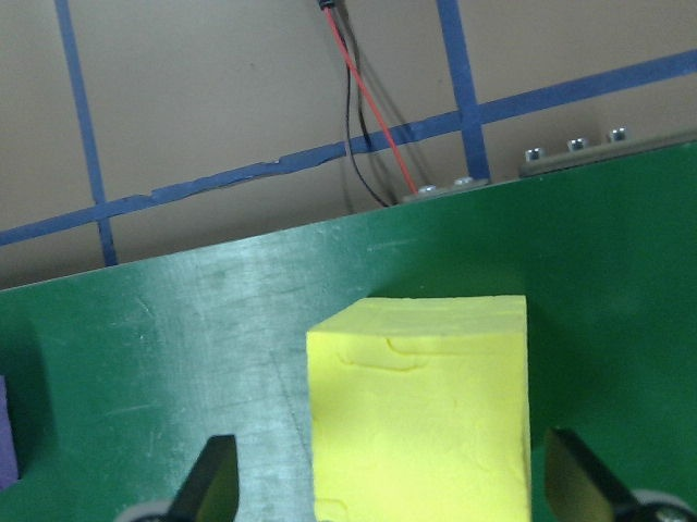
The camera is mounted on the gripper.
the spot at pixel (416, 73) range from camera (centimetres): 26.2
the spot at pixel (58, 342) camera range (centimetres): 25.3
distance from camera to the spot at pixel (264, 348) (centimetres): 21.9
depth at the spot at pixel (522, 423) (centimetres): 13.2
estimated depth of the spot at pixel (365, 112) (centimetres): 27.2
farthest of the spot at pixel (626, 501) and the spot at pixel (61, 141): spot at pixel (61, 141)
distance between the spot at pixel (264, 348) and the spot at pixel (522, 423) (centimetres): 12.1
